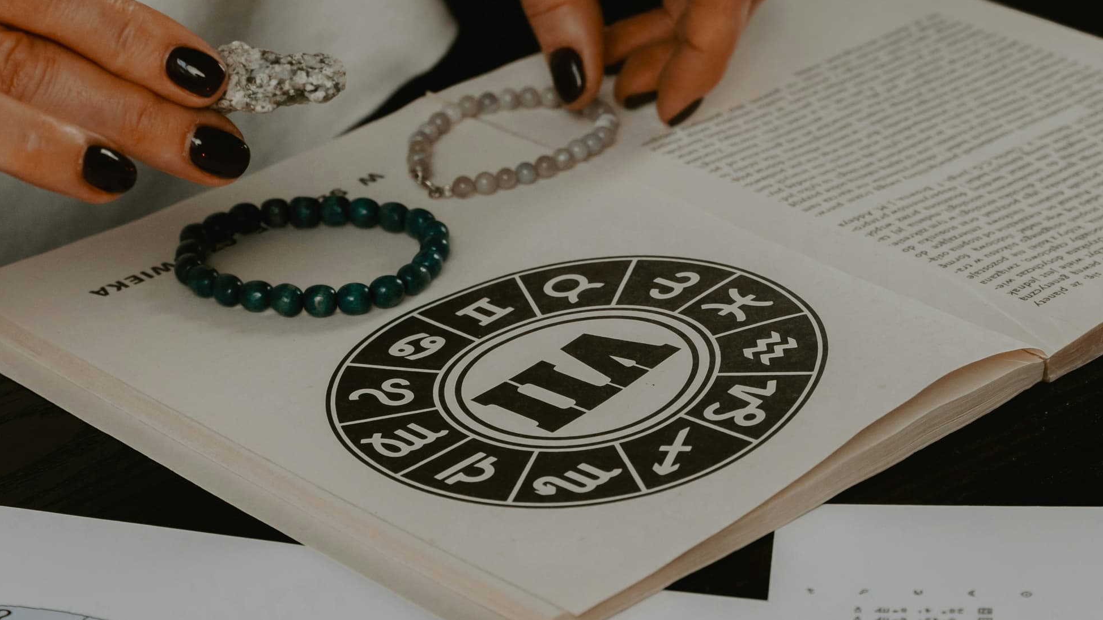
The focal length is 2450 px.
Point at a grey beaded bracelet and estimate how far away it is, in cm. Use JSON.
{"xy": [521, 167], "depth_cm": 64.6}
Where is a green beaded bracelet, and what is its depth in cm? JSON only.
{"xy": [308, 219], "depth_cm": 62.4}
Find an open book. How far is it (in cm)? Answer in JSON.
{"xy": [691, 295], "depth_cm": 58.2}
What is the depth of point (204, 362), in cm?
56.9
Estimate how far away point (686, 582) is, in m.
0.506
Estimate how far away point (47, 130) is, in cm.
55.1
